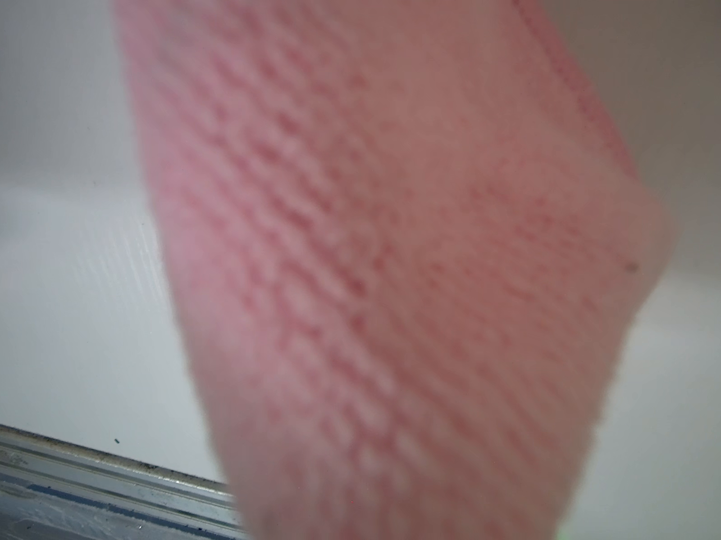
I want to know how far the surface at <159, 427> is from the camera. -> 7.6 inches.
the surface at <373, 464> or the surface at <91, 71> nearer to camera -> The surface at <373, 464> is closer.
What's the camera depth reading for the surface at <632, 517>? -> 6.1 inches from the camera.
Estimate how far from the lens the surface at <685, 392> is. -> The camera is 4.7 inches from the surface at <685, 392>.
Is the surface at <664, 321> more distant from the camera than 6.8 inches? -> no
What is the distance between the camera and the surface at <644, 447>? -> Somewhere near 5.3 inches.
